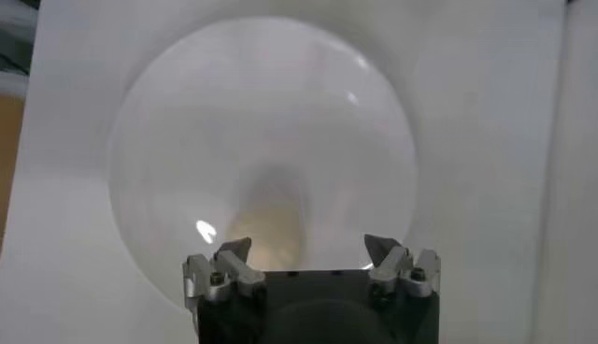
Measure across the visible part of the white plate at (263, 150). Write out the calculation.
Actual size ~ 31.6 cm
Edge pixels: (109, 182), (405, 120)
Apparent size = sqrt((405 - 109)**2 + (182 - 120)**2) = 302 px
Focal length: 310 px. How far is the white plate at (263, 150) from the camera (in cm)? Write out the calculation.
Depth = focal length * actual size / apparent size = 310 * 31.6 / 302 = 32.4 cm
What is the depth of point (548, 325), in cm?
37.2
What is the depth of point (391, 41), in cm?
34.6
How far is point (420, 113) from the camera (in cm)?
35.0
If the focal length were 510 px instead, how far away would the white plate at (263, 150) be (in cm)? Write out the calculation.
Depth = focal length * actual size / apparent size = 510 * 31.6 / 302 = 53.4 cm
